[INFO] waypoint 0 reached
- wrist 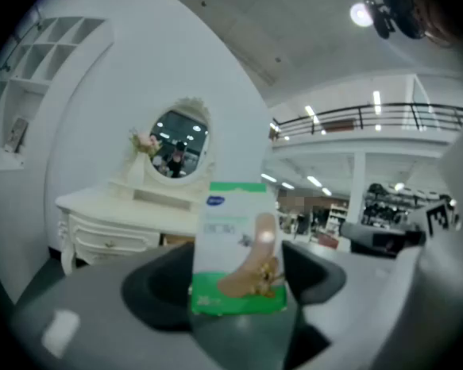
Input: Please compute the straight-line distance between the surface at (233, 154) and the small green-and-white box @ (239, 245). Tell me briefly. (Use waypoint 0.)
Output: 107.3 cm
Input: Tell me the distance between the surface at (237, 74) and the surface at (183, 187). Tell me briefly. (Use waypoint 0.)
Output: Approximately 130.5 cm.
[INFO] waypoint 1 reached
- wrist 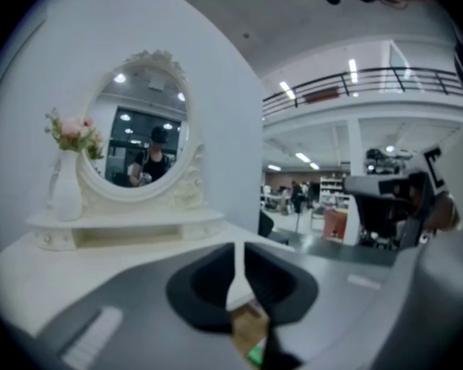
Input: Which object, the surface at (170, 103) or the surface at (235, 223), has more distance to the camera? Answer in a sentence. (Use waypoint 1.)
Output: The surface at (235, 223) is the more distant one.
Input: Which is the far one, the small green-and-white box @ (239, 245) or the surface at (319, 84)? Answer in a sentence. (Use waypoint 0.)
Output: It's the surface at (319, 84).
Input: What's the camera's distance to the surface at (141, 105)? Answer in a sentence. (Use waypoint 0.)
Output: Its depth is about 65.4 cm.
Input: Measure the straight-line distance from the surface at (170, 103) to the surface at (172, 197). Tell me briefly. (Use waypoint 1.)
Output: Straight line: 46.3 cm.
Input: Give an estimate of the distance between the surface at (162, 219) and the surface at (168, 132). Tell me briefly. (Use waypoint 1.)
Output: Around 39.5 cm, point to point.
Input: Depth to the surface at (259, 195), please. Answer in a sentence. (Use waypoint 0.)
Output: It's roughly 12.1 cm from the lens.
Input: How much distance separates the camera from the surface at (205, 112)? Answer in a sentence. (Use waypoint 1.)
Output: The depth is 60.3 cm.
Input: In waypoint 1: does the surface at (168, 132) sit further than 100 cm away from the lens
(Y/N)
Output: N
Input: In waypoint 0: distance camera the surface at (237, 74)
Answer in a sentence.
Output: The depth is 102.9 cm.
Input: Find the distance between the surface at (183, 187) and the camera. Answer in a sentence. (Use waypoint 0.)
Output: It's roughly 86.7 cm from the lens.
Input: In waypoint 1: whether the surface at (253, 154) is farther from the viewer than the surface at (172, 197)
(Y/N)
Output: Y
